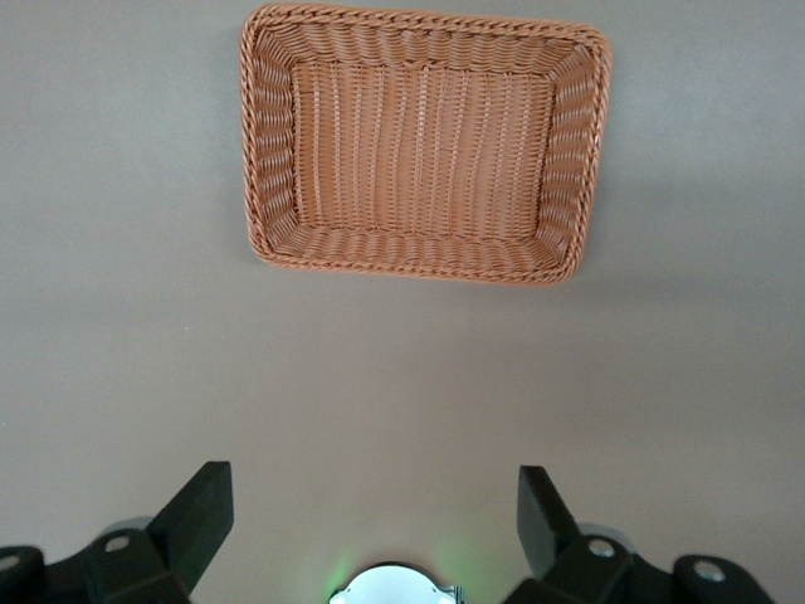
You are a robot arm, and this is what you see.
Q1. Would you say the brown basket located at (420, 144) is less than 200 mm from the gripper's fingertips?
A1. Nope.

